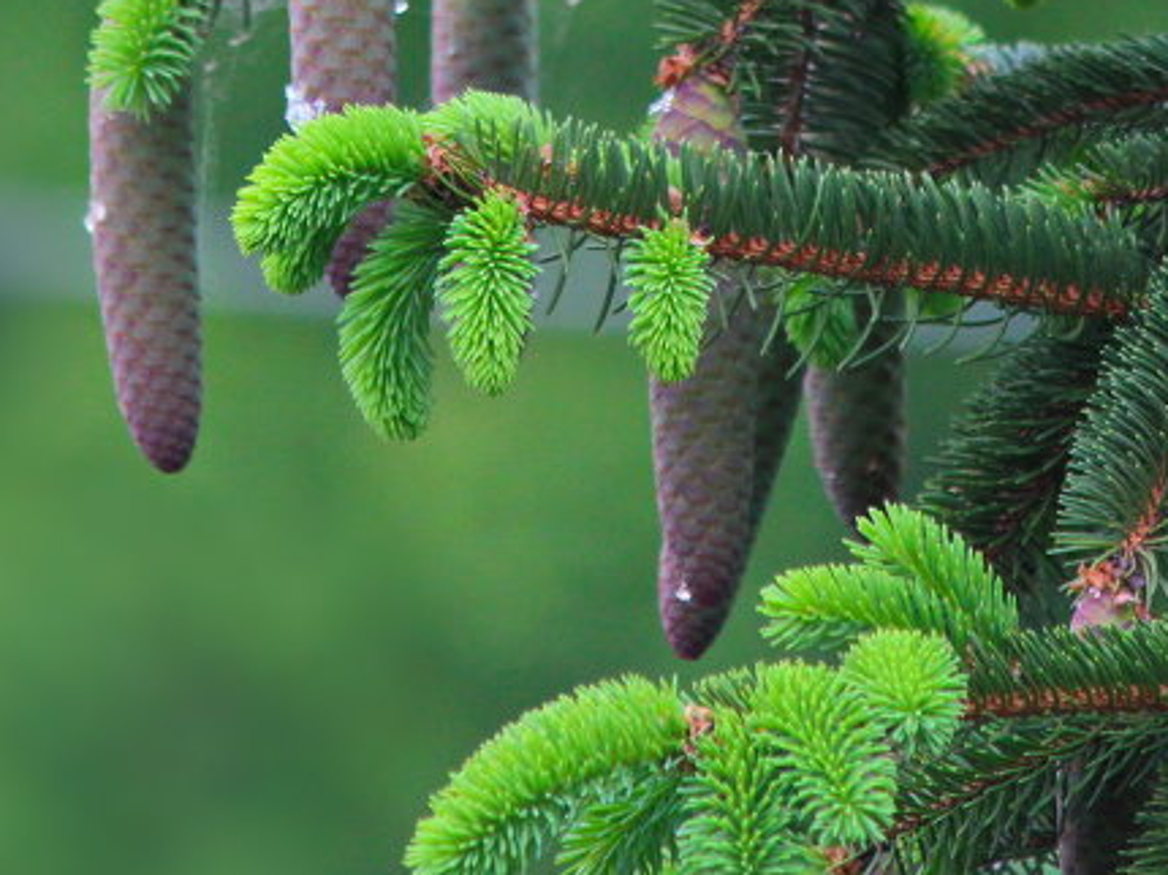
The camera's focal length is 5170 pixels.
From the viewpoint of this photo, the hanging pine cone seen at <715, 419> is 117.2 cm away.
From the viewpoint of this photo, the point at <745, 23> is 120.1 cm away.
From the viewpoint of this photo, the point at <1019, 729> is 104.6 cm away.
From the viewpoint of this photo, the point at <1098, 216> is 116.3 cm away.
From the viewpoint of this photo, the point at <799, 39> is 121.2 cm away.
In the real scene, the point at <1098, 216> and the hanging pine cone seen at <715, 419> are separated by 9.8 cm, point to point.
